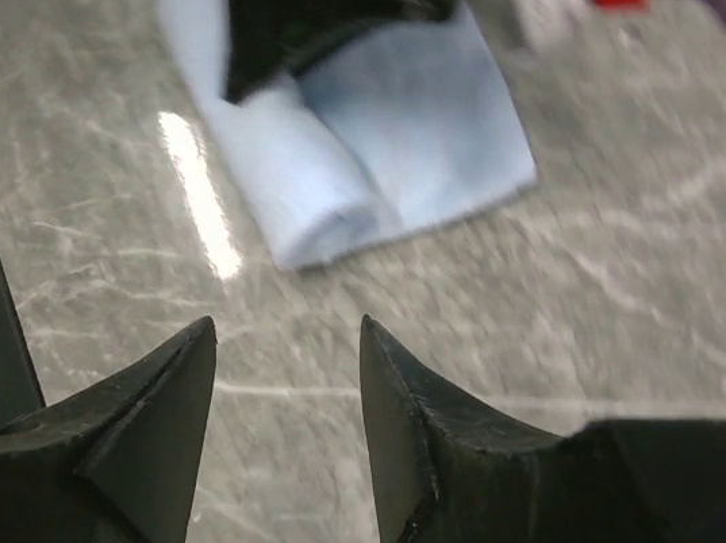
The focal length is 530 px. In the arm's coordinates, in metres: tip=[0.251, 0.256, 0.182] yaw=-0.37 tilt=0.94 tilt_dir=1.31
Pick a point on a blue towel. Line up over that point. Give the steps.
Blue towel: at (396, 139)
Spot straight below the gripper: (340, 314)
Offset right in the image ≈ 0.035 m
Offset up in the image ≈ 0.105 m
Image right, in the arm's axes = (cos(yaw), sin(yaw)) = (cos(-0.37), sin(-0.37)) = (0.932, -0.362)
Image up, in the arm's axes = (-sin(yaw), cos(yaw)) = (0.362, 0.932)
Move = offset right × image right + offset up × image up = 0.035 × (0.932, -0.362) + 0.105 × (0.362, 0.932) = (0.071, 0.085) m
Target = tip + move = (0.251, 0.256) + (0.071, 0.085) = (0.322, 0.341) m
Distance to move = √(0.071² + 0.085²) = 0.111 m
Lined up to begin with (within 0.02 m)? 0.111 ≥ 0.02, so no
